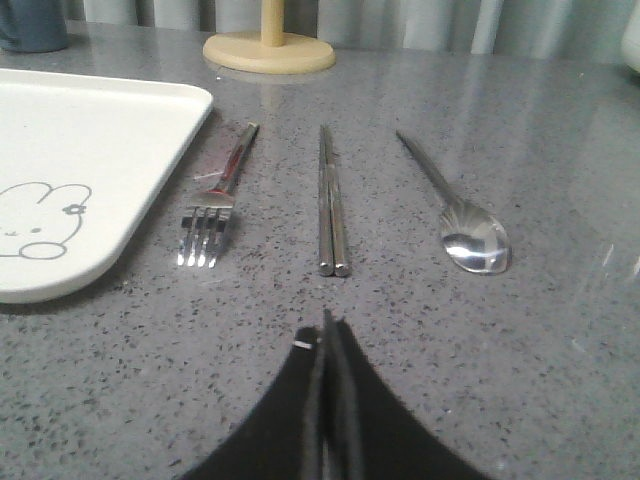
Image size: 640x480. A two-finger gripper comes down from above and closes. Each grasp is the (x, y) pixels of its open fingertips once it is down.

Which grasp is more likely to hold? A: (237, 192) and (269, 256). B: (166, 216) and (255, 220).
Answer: B

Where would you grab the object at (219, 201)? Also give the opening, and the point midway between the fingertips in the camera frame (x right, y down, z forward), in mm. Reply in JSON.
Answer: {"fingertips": [[168, 215], [254, 223]], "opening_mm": 46, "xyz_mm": [-56, -5, 263]}

